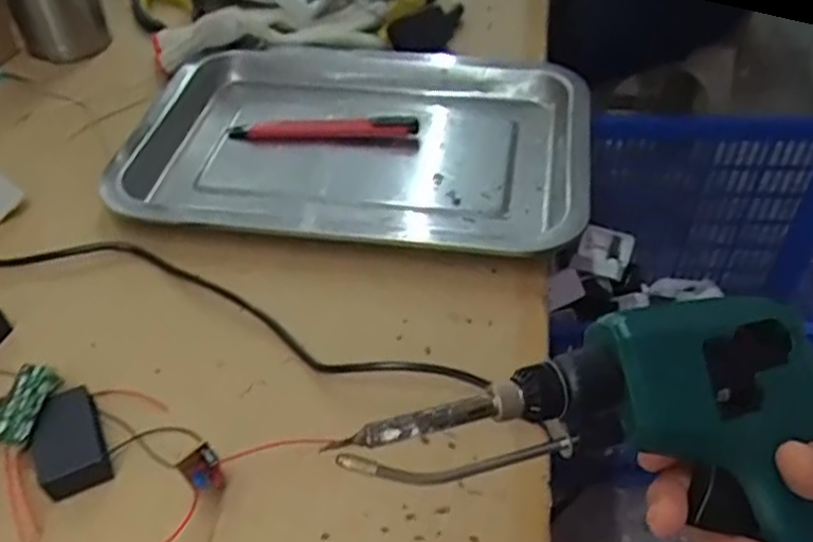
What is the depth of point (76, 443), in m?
0.331
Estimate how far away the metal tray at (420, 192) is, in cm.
50.4
